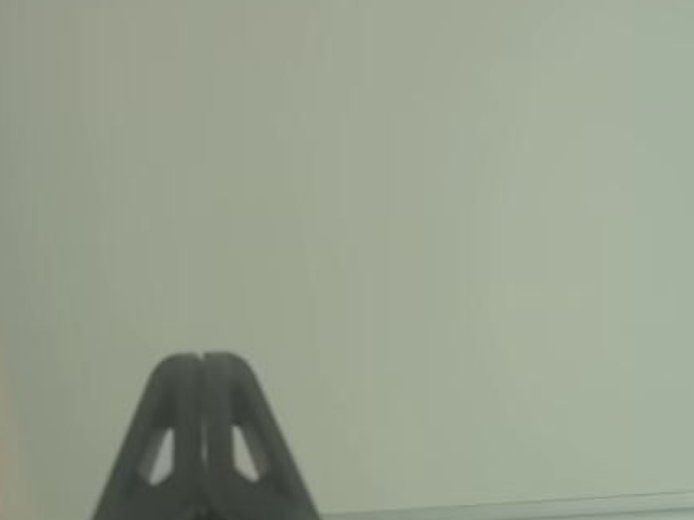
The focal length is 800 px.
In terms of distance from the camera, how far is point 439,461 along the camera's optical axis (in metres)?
0.953

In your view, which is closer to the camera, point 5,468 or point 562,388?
point 5,468

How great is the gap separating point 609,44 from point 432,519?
1.874 feet

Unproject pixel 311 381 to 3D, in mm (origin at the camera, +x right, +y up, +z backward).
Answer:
(-39, -136, -886)

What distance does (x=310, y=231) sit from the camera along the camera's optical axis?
81.0cm

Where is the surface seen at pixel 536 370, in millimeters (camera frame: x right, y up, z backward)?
(203, -123, -907)

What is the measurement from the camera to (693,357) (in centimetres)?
91.7

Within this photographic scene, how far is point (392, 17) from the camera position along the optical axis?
733mm

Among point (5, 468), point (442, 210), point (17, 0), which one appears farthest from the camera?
point (442, 210)

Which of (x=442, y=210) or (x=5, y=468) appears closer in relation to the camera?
(x=5, y=468)

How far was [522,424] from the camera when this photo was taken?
36.97 inches

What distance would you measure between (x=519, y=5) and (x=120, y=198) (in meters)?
0.401

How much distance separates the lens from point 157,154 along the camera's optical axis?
75.7 cm

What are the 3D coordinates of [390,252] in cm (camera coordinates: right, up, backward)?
(4.2, 0.6, -82.8)

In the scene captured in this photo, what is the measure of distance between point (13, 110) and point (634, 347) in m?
0.682

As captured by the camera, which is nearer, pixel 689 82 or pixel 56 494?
pixel 689 82

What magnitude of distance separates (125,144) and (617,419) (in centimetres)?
62.5

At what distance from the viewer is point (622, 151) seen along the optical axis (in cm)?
80.3

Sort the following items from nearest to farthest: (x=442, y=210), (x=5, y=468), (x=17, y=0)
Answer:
(x=5, y=468) < (x=17, y=0) < (x=442, y=210)

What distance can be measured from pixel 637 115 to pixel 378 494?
504mm

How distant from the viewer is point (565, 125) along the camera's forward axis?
2.579 ft

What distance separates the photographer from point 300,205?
31.38 inches

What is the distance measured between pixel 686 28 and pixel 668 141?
0.102 metres
